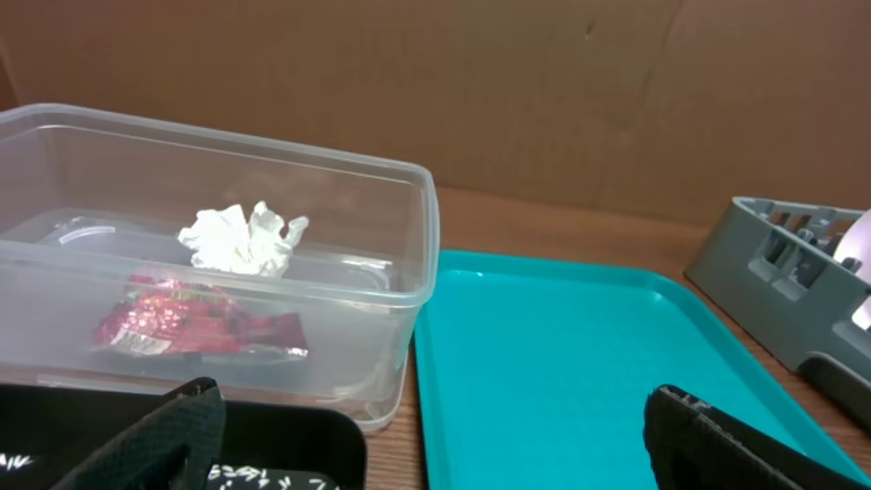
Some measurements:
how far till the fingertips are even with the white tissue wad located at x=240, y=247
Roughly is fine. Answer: It's 0.22 m.
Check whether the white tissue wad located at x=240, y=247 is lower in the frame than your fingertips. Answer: No.
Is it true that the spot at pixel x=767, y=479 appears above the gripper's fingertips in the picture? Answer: No.
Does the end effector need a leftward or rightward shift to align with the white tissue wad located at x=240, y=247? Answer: For the white tissue wad located at x=240, y=247, it's left.
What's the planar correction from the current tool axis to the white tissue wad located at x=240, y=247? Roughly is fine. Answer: The in-plane displacement from the gripper axis to the white tissue wad located at x=240, y=247 amounts to 0.15 m to the left and 0.07 m down.
